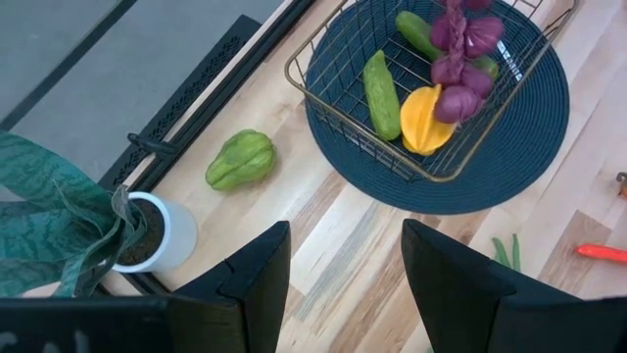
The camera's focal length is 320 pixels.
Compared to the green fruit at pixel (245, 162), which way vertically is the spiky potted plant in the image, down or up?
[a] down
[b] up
a
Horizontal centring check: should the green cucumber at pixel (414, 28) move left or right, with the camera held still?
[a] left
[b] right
a
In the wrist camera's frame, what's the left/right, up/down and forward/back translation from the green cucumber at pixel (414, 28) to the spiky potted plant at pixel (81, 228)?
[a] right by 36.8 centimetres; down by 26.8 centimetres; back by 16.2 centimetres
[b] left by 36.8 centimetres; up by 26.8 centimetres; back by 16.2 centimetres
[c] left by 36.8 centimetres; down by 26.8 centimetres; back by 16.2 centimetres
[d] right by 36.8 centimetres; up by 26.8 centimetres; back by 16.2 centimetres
c
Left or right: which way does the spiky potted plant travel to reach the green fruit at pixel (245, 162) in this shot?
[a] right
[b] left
a
